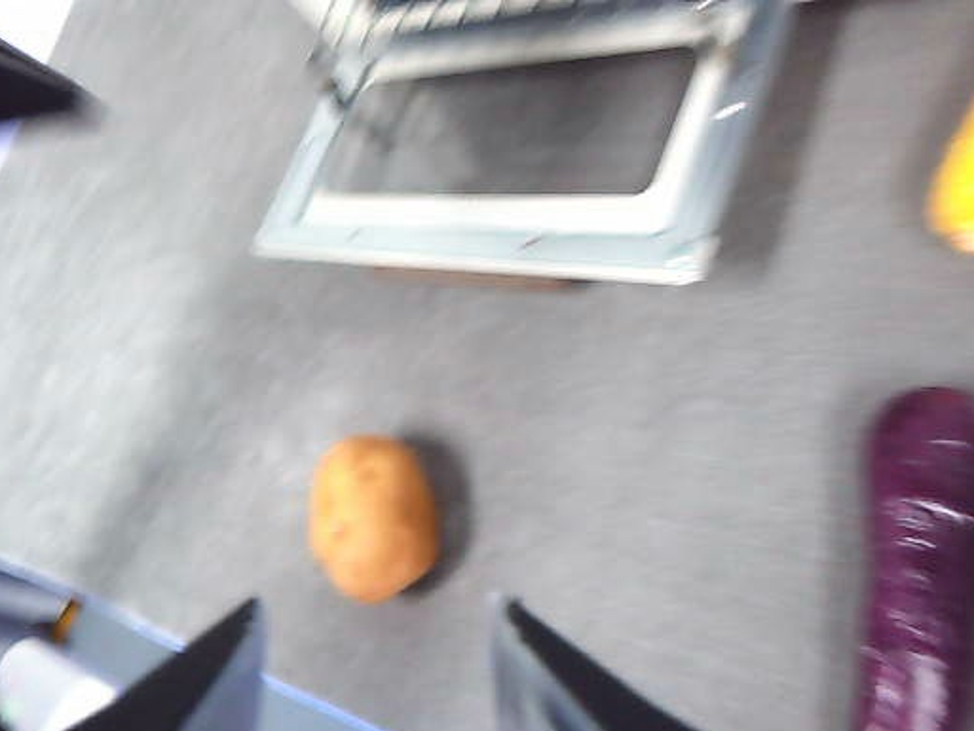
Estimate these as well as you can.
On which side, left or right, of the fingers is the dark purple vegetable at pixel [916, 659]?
Right.
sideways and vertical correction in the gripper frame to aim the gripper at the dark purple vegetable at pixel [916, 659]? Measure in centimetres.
17.6 centimetres to the right, 9.6 centimetres down.
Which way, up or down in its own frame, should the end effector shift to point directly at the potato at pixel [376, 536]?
Down.
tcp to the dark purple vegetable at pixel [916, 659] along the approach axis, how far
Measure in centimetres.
About 12.6 centimetres.
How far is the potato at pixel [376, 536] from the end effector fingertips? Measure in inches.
About 11.0 inches.
